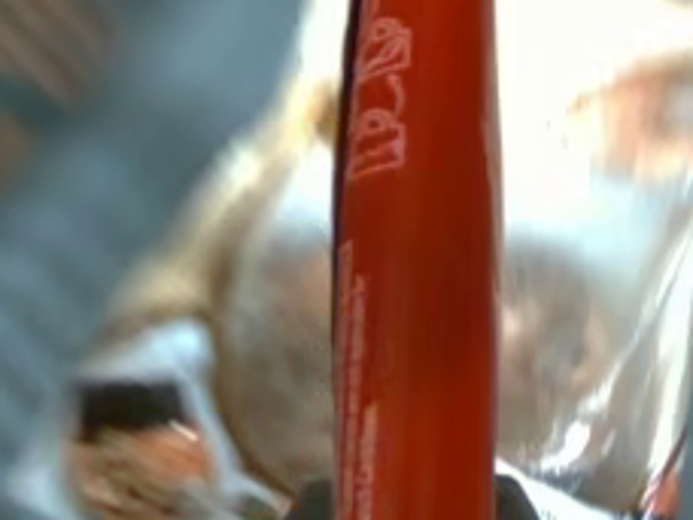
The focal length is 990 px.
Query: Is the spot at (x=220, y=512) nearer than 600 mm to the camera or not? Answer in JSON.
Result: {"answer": true}
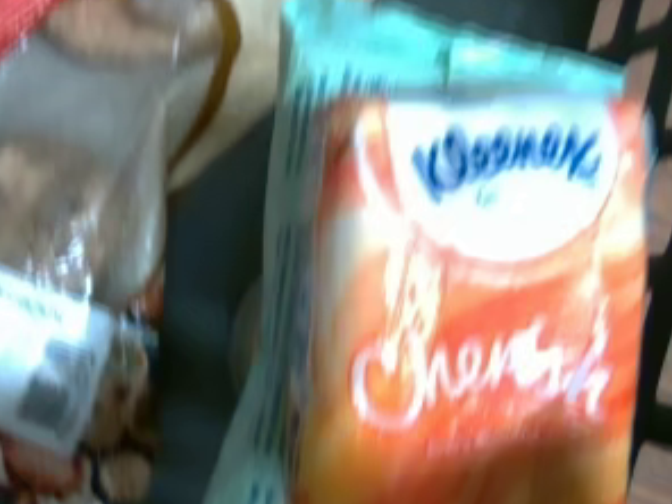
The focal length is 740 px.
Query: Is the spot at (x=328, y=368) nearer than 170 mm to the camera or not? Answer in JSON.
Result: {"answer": true}
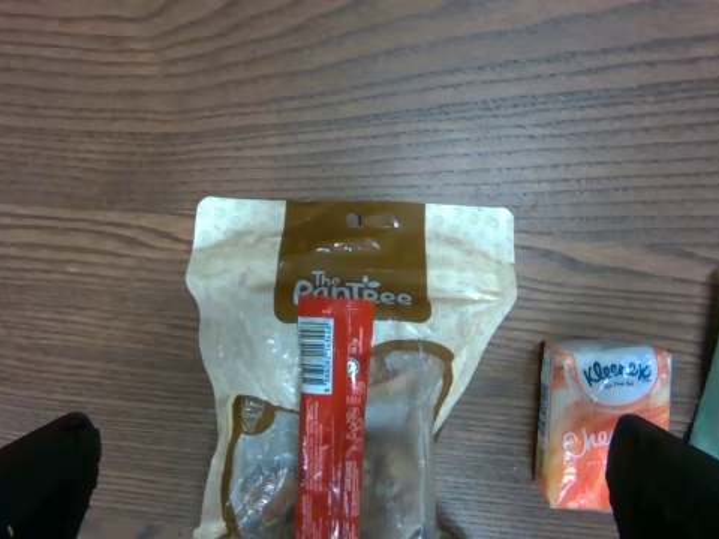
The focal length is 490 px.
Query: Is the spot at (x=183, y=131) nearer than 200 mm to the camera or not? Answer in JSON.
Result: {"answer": false}
